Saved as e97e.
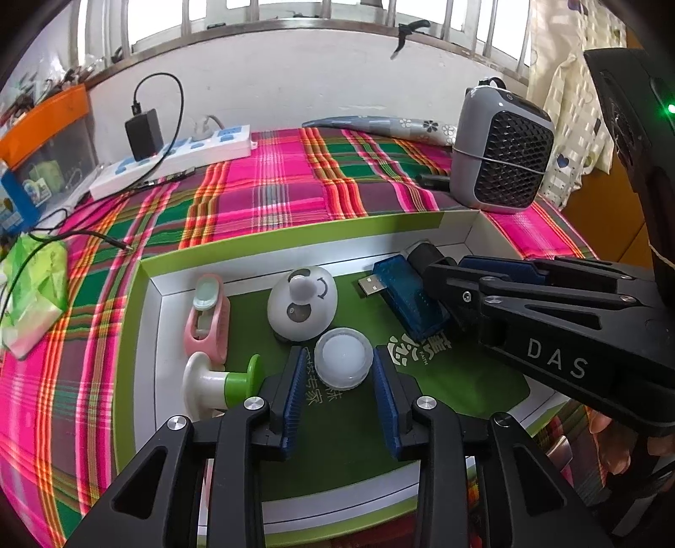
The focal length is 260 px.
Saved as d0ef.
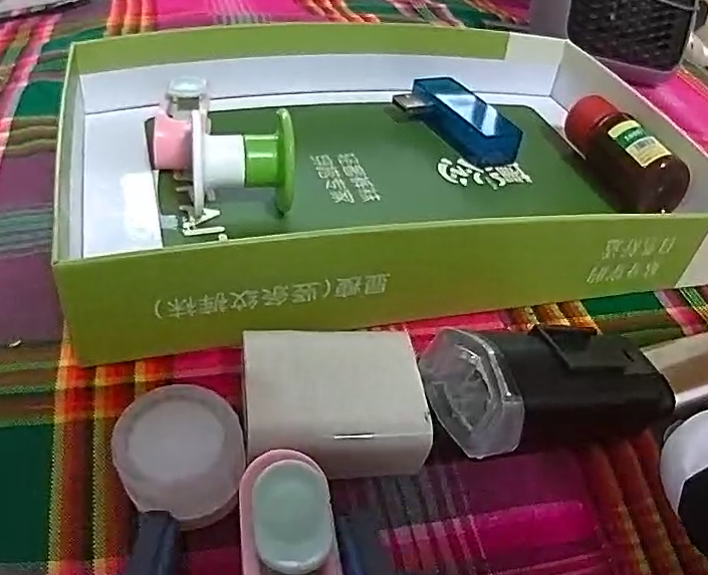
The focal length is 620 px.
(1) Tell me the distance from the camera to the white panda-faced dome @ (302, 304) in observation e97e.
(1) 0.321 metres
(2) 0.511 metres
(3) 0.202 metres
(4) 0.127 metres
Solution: (4)
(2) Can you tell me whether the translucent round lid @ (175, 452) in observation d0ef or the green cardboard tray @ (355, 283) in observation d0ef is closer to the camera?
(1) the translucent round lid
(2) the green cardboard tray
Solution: (1)
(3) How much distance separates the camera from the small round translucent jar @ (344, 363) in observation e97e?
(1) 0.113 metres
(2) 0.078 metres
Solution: (1)
